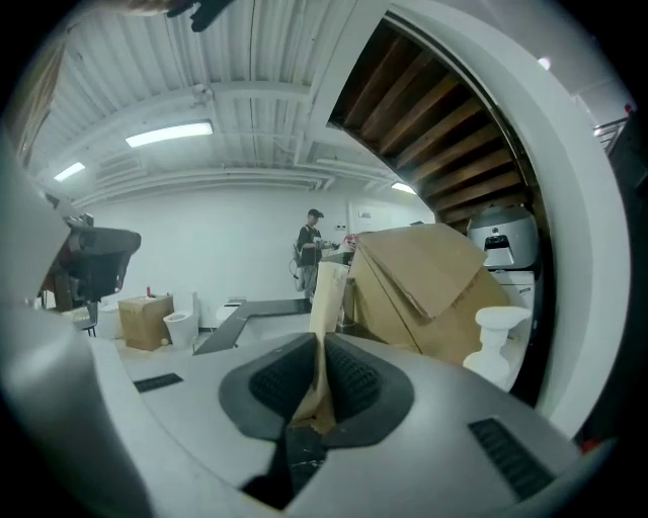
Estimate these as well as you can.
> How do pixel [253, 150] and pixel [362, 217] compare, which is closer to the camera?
pixel [253, 150]
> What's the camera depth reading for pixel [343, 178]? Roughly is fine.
about 3.1 metres
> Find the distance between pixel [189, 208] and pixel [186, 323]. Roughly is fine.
about 2.0 metres
